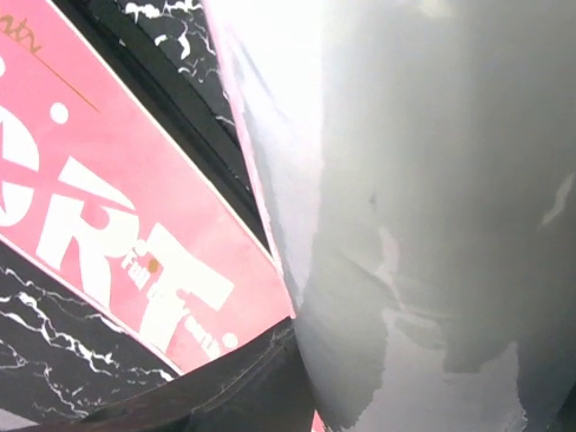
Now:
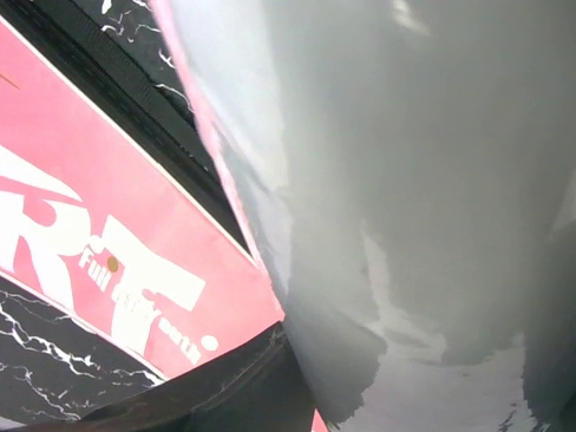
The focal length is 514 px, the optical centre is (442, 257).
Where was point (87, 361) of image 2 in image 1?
[108, 359]
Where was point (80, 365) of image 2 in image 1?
[100, 362]
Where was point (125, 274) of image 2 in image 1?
[163, 275]
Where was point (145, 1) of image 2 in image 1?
[215, 50]
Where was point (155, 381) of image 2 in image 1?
[167, 380]
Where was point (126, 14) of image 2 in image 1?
[201, 60]
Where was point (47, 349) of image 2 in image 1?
[72, 346]
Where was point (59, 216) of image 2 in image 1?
[112, 221]
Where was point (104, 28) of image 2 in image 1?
[180, 70]
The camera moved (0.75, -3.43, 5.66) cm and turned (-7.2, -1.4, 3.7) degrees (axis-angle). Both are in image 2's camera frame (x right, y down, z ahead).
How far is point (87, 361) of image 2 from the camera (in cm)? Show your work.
Match in image 1: (108, 359)
Lens distortion: small
Without the rotation = (108, 359) rotated by (7.2, 1.4, -3.7) degrees = (137, 312)
Disparity in x = 137 − 87 = 50 px
Pixels from centre = 137 − 442 = -305 px
Depth = (focal length × move right − pixels from centre × move ahead) / disparity = (514 × 0.75 − (-305) × 5.66) / 50 = (385.5 − (-1726.3)) / 50 = 2111.8 / 50 = 42.2 cm
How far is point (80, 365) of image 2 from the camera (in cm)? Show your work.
Match in image 1: (100, 362)
Lens distortion: small
Without the rotation = (100, 362) rotated by (7.2, 1.4, -3.7) degrees = (129, 316)
Disparity in x = 129 − 80 = 49 px
Pixels from centre = 129 − 442 = -313 px
Depth = (focal length × move right − pixels from centre × move ahead) / disparity = (514 × 0.75 − (-313) × 5.66) / 49 = (385.5 − (-1771.58)) / 49 = 2157.08 / 49 = 44.0 cm
